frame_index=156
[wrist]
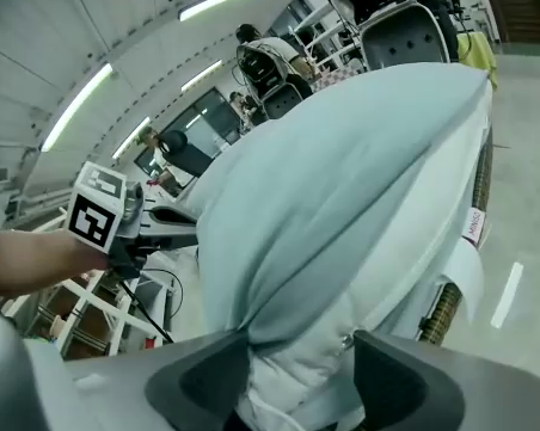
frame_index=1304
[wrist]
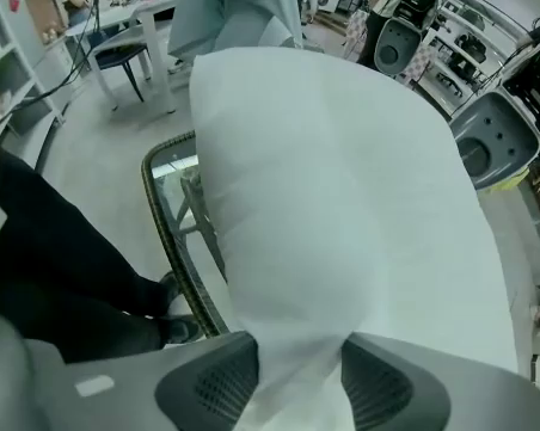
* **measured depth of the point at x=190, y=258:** 0.24 m
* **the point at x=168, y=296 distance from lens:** 0.70 m
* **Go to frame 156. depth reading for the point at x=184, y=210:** 0.29 m
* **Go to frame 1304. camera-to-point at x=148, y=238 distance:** 0.92 m
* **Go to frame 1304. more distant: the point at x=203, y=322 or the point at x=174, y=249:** the point at x=174, y=249
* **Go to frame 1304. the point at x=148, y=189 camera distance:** 0.26 m
